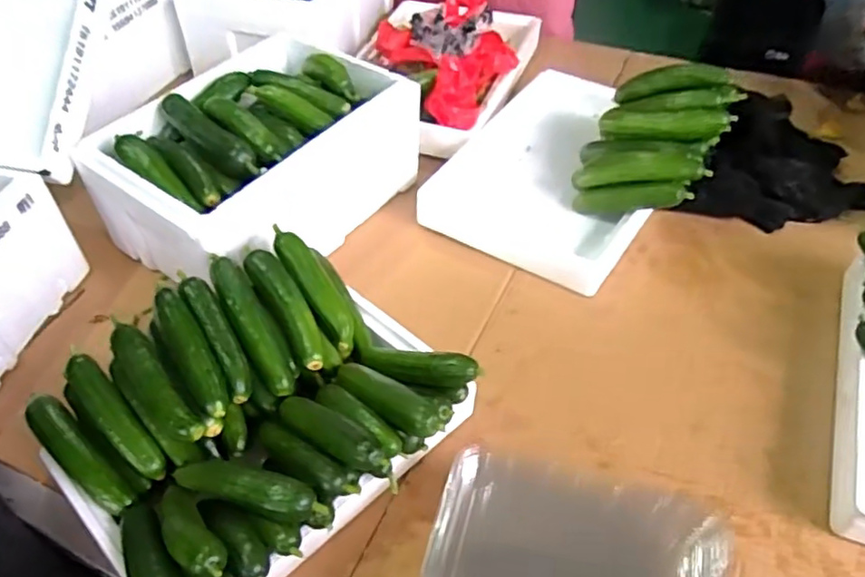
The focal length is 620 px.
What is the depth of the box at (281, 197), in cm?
78.8
